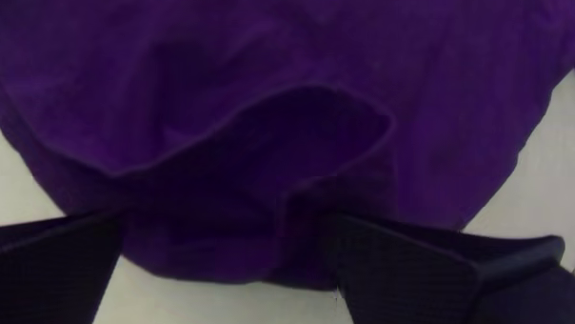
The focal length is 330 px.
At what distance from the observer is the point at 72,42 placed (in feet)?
0.415

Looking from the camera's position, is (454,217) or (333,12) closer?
(333,12)

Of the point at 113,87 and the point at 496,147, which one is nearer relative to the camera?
the point at 113,87

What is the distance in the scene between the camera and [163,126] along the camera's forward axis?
0.140 m

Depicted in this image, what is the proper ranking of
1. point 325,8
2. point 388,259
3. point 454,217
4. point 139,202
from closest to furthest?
point 388,259 < point 139,202 < point 325,8 < point 454,217

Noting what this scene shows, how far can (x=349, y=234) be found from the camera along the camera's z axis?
97 mm

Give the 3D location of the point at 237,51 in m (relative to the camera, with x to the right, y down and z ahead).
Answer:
(-0.022, -0.050, 0.143)

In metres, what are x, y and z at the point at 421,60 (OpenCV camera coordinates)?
(0.077, -0.054, 0.167)

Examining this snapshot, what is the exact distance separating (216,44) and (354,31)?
2.78 inches

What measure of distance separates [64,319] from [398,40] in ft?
0.606

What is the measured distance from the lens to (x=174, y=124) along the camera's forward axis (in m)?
0.142

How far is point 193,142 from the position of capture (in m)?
0.128

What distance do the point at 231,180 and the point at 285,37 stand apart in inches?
2.85

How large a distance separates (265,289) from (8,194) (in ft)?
0.484

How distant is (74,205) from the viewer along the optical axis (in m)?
0.131

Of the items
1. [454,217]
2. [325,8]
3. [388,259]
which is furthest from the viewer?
[454,217]

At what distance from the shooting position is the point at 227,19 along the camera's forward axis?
0.467 feet

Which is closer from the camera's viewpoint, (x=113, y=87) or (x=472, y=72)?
(x=113, y=87)

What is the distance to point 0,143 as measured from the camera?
0.409ft

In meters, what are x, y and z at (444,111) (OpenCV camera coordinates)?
(0.091, -0.027, 0.173)

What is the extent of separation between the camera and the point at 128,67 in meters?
0.133

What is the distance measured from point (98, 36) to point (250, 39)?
7.4 centimetres

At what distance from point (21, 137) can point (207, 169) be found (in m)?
0.098
